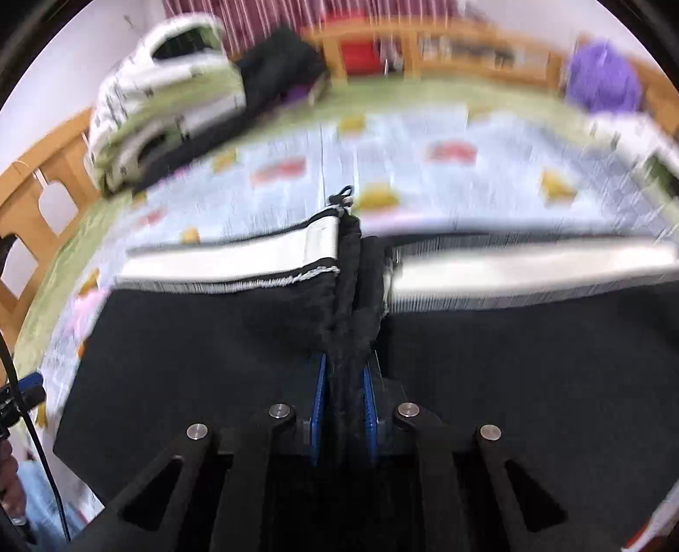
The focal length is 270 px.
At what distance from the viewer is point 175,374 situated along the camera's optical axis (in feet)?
0.44

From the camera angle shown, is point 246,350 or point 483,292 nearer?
point 246,350

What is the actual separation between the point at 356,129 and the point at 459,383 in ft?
1.45

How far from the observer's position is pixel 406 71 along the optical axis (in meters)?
0.76

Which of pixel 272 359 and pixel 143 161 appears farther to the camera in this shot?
pixel 143 161

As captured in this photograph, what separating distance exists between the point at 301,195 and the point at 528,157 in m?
0.34

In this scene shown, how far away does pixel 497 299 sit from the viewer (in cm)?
15.7

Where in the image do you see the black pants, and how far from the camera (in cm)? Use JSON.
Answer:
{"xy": [207, 364], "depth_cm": 13.6}

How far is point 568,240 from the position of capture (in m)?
0.16

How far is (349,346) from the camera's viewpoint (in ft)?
0.39

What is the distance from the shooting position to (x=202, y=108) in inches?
19.13

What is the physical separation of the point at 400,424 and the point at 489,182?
0.32 metres

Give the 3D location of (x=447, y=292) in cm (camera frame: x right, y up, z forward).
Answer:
(7.1, -1.1, 16.9)

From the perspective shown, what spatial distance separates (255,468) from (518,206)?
0.32m

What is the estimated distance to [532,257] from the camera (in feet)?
0.53

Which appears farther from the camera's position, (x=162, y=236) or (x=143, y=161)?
(x=143, y=161)

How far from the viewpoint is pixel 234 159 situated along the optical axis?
45.3cm

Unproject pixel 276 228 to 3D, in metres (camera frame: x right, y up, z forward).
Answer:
(-0.068, 0.052, 0.283)
